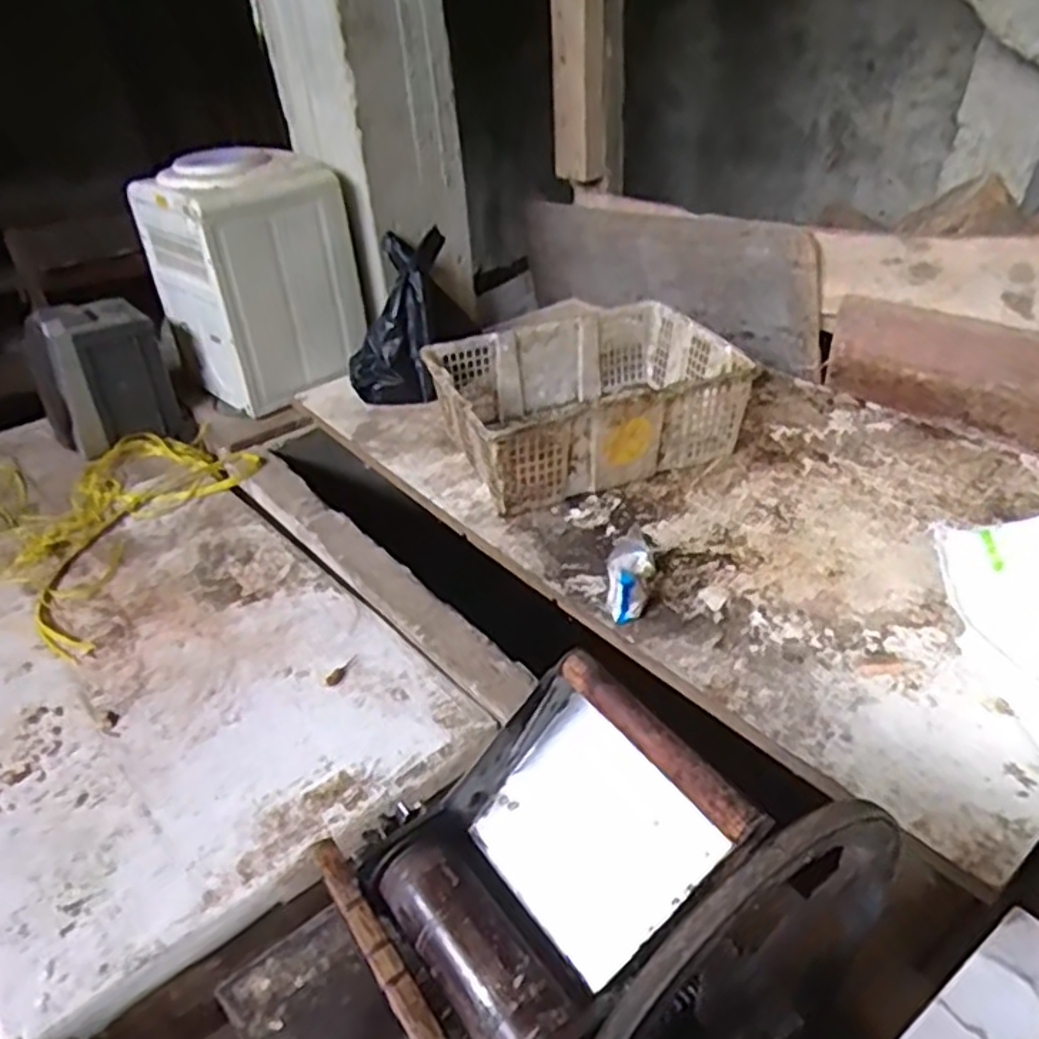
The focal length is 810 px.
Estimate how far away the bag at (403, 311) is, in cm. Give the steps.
Edge pixels: (394, 232), (382, 405)
Physical size ≈ 33.7 cm
Size in the image = √((394 - 382)² + (405 - 232)²) = 173 px
Distance from the camera = focal length · physical size / size in the image = 810 · 33.7 / 173 = 157.8 cm
